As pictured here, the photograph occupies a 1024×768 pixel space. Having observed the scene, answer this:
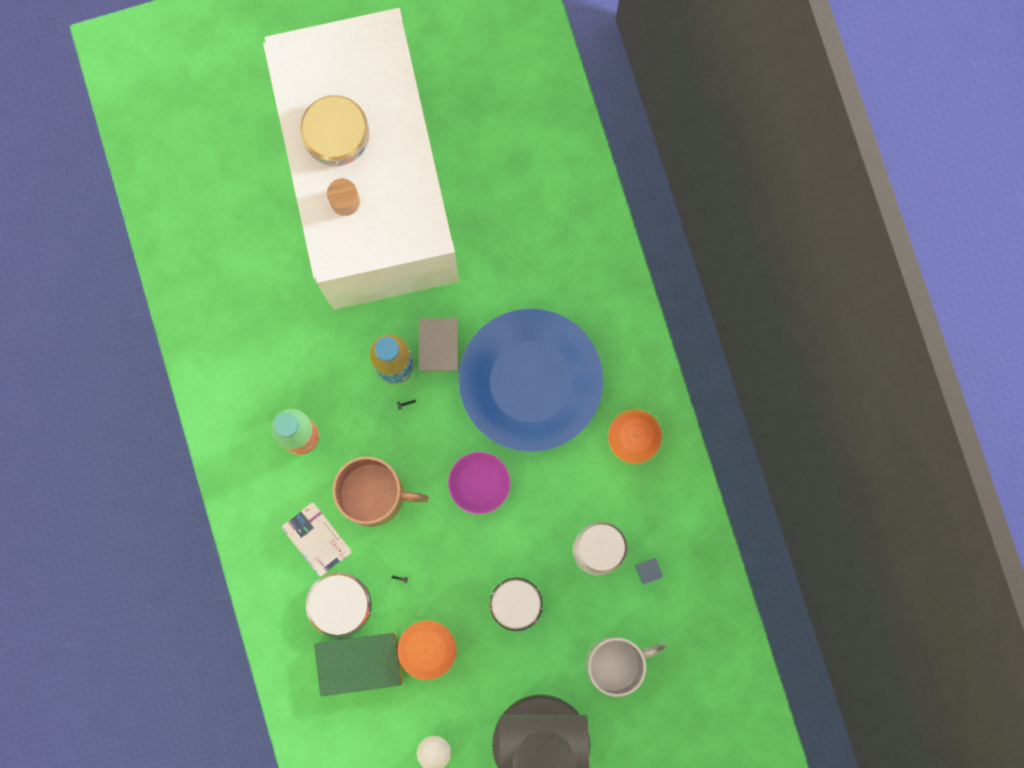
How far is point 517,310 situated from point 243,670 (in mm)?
1007

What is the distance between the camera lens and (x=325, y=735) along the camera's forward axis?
2272 mm

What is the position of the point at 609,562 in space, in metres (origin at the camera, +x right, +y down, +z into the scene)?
(0.124, 0.227, 2.180)

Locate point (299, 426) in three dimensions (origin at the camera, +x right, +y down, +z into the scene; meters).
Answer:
(-0.271, 0.054, 2.188)

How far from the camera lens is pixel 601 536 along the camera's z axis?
2184 mm

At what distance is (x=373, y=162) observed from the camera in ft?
7.12

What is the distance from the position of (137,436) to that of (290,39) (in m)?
1.07

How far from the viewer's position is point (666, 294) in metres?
3.06

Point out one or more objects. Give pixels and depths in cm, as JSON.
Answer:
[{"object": "bowl", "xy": [479, 482], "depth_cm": 231.1}, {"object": "bottle", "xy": [295, 432], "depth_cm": 217.2}]

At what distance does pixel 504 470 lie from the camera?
2299 millimetres

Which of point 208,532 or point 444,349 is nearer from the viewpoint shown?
point 444,349

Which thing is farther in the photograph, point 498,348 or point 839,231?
point 498,348

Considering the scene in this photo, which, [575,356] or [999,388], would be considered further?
[999,388]

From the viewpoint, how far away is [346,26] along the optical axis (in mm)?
2192

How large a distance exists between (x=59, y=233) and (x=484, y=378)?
1.11 metres

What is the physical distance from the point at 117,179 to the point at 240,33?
0.876 ft

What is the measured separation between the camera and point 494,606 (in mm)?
2192

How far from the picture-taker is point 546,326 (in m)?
2.33
